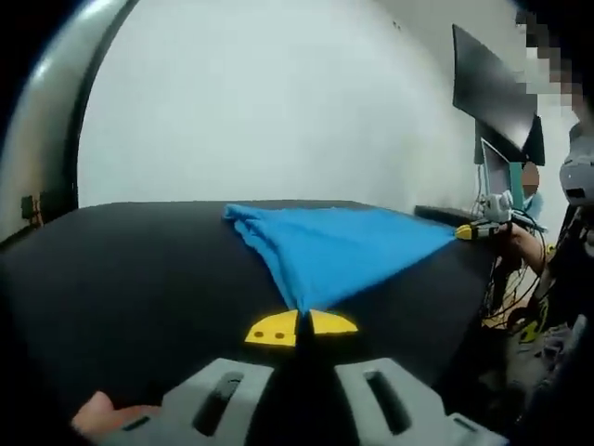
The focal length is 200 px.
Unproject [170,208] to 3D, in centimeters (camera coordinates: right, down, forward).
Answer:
(-34.1, -3.8, 43.3)

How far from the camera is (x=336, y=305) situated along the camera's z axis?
141mm

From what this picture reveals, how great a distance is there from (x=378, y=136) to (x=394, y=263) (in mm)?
962

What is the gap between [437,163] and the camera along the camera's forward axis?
137.4 centimetres

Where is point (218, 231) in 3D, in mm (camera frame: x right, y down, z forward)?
(-126, 14, 283)

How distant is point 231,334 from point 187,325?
32 millimetres

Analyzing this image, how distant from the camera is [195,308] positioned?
0.383 ft

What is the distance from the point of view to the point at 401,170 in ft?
3.645

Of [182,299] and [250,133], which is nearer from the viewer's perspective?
[182,299]

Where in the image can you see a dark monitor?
[492,93]

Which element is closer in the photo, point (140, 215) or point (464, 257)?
point (464, 257)

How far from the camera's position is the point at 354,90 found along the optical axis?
2.625 feet

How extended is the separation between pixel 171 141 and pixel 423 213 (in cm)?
156.8

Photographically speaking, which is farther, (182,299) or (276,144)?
(276,144)

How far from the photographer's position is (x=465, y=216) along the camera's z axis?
3.170ft

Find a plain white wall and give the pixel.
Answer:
(278, 102)

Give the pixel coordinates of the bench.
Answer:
(139, 288)

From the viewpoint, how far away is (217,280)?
0.521ft

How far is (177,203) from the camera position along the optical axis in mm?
522

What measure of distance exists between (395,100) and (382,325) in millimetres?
1310
